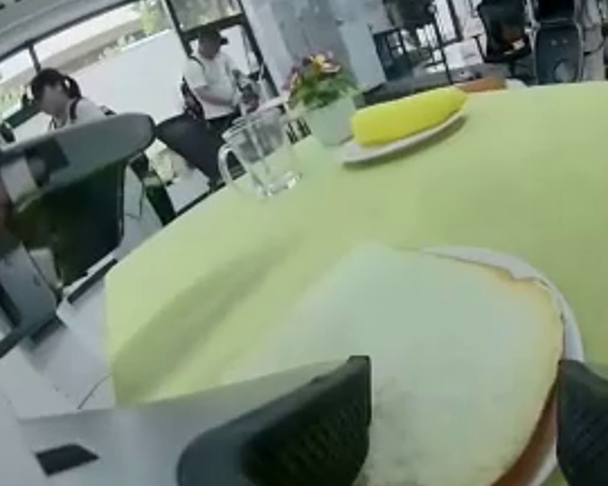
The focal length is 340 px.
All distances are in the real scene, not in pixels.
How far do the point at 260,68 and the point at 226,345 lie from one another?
4.902 meters

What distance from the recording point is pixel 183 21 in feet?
13.098

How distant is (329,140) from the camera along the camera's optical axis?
0.558m

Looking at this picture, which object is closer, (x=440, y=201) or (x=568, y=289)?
(x=568, y=289)

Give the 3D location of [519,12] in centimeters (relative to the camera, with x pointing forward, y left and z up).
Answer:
(234.5, -188.8, 229.2)

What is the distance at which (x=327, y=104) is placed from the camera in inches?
20.27

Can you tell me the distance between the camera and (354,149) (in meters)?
0.463

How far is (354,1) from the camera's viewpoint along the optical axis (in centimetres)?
441.4

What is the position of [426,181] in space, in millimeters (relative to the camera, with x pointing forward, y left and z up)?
(298, -111, 57)

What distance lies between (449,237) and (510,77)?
3580mm

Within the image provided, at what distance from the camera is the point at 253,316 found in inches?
10.56

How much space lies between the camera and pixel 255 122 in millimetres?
451

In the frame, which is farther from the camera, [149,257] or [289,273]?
[149,257]

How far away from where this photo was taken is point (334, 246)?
0.286m

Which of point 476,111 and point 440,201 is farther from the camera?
point 476,111

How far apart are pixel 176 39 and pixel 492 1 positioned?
3760 mm

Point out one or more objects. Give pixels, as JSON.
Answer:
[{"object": "bread slice", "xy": [451, 358]}]

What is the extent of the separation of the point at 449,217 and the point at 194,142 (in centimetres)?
173.5
